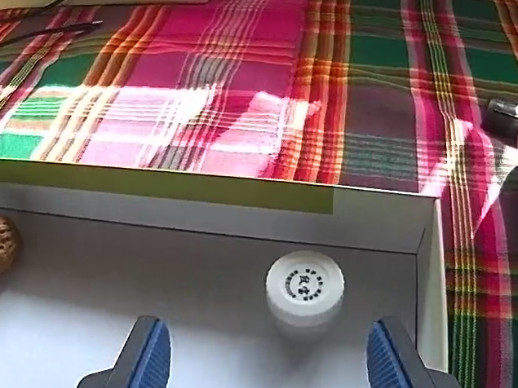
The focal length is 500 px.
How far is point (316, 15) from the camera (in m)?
0.325
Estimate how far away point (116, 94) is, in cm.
27.4
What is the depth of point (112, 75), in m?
0.289
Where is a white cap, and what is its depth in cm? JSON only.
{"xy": [305, 286], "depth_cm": 16.6}
